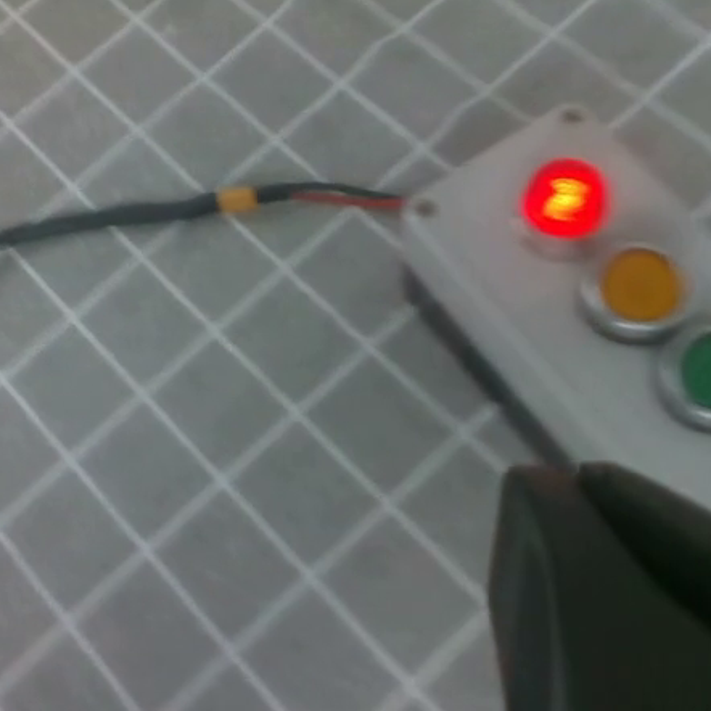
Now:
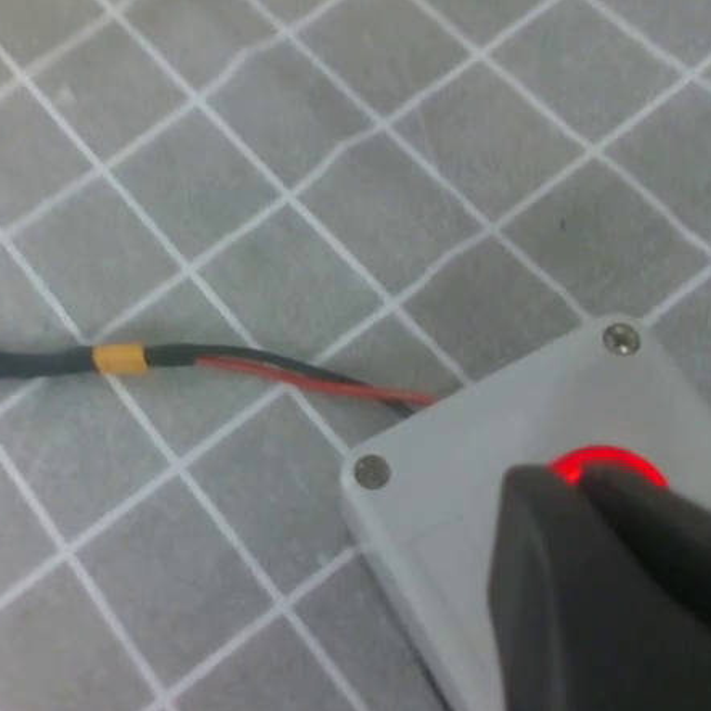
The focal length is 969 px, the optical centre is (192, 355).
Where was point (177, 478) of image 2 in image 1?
[285, 277]
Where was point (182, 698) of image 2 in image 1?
[308, 410]
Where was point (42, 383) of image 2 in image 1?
[180, 224]
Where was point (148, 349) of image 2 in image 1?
[256, 188]
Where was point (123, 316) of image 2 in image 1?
[232, 175]
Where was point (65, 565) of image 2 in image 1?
[214, 339]
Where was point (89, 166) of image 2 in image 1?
[193, 76]
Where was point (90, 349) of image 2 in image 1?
[214, 194]
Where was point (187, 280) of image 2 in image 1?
[274, 147]
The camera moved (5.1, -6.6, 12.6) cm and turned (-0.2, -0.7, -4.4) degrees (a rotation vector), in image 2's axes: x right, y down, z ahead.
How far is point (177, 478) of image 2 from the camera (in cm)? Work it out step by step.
In image 1: (285, 277)
Lens distortion: small
Without the rotation = (285, 277) rotated by (0.2, 0.7, 4.4) degrees = (303, 281)
Disparity in y = 281 - 478 = -197 px
Pixels from centre = 281 - 355 = -74 px
Depth = (focal length * move down - pixels from centre * move ahead) / disparity = (969 * (-6.6) - (-74) * 12.6) / (-197) = (-6395.4 - (-932.4)) / (-197) = -5463 / (-197) = 27.7 cm
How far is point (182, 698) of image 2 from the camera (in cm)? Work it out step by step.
In image 1: (308, 410)
Lens distortion: small
Without the rotation = (308, 410) rotated by (0.2, 0.7, 4.4) degrees = (316, 416)
Disparity in y = 416 - 698 = -282 px
Pixels from centre = 416 - 355 = 61 px
Depth = (focal length * move down - pixels from centre * move ahead) / disparity = (969 * (-6.6) - 61 * 12.6) / (-282) = (-6395.4 - 768.6) / (-282) = -7164 / (-282) = 25.4 cm
